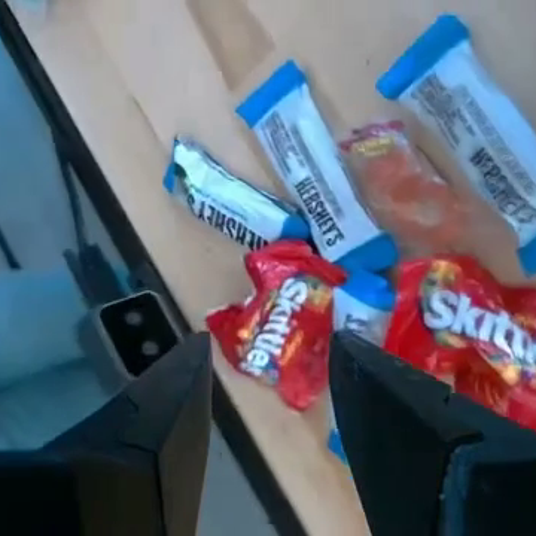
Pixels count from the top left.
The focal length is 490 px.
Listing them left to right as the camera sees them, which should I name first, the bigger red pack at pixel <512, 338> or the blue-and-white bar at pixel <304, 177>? the blue-and-white bar
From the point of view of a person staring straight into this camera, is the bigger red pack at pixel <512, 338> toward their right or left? left
